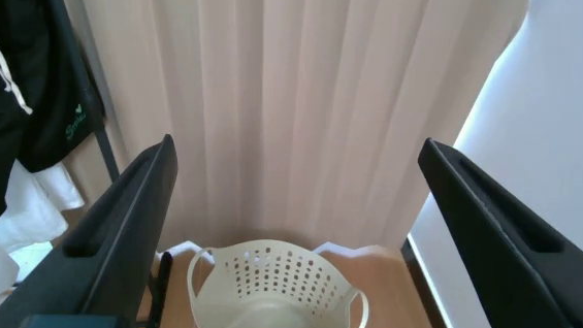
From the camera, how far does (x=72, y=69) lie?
74.8 centimetres

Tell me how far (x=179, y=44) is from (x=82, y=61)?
0.23 metres

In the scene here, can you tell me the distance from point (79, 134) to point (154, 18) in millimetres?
401

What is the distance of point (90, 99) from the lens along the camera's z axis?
800 mm

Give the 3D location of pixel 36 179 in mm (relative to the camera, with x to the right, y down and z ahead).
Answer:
(-752, 47, 928)

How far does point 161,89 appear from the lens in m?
0.84

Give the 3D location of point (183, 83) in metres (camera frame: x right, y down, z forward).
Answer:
(-0.280, -0.209, 0.842)

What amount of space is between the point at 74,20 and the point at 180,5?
0.23m

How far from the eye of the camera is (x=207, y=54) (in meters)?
0.79

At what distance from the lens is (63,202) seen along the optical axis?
1.02 metres

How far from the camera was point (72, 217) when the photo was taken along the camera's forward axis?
42.54 inches

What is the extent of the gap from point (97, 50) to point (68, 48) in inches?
2.48

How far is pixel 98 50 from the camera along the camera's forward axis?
75.9 cm

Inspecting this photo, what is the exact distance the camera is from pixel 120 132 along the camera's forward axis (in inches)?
36.50

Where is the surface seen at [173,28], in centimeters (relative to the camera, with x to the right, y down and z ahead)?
(-27.2, -31.4, 75.1)

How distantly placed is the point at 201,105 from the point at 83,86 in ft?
0.94

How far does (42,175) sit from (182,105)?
48.0 centimetres

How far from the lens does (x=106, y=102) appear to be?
85.7 cm
